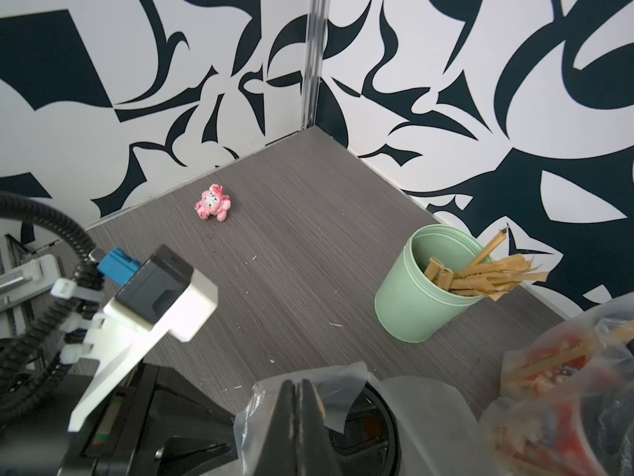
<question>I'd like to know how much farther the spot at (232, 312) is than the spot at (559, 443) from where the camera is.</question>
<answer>16.6 centimeters</answer>
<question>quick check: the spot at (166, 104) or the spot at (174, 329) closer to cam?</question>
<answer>the spot at (174, 329)</answer>
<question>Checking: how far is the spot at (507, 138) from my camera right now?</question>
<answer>47.8 centimeters</answer>
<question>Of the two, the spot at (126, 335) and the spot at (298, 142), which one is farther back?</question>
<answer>the spot at (298, 142)</answer>
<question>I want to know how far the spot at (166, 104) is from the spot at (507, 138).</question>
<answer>63.6 centimeters</answer>
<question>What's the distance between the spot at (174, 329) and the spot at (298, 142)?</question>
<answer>63.6 centimeters</answer>
